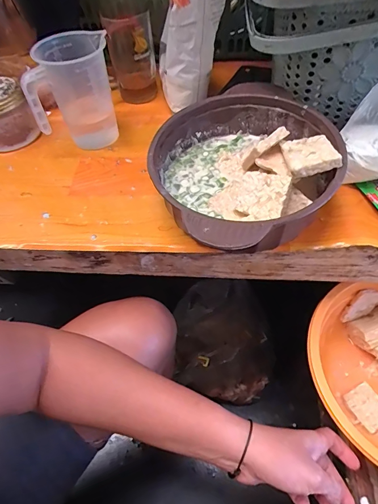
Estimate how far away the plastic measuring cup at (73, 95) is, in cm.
48.1
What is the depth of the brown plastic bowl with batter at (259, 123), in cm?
38.9
